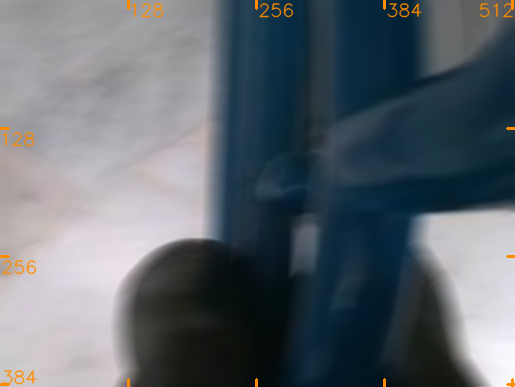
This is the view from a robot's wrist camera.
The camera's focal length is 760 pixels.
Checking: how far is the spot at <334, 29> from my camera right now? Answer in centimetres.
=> I'd estimate 6.8 cm.
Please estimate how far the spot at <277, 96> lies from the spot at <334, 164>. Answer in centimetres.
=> I'd say 3.0 cm.
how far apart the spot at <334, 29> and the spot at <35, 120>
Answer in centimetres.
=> About 56.2 cm.
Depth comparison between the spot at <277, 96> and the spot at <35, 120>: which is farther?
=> The spot at <35, 120>, it's more distant.
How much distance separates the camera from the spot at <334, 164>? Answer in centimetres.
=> 6.4 cm or so.
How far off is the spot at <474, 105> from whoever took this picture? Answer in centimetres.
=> 6.4 cm from the camera.
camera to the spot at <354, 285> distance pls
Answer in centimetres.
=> The camera is 6.3 cm from the spot at <354, 285>.
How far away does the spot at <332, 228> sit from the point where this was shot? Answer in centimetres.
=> I'd say 6.4 cm.
